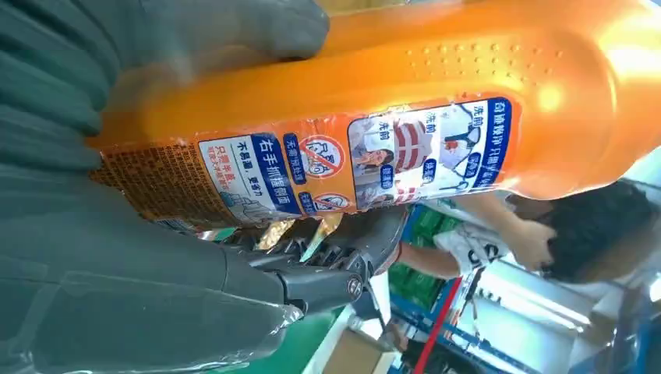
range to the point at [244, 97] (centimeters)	10.5
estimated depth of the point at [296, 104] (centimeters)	10.4
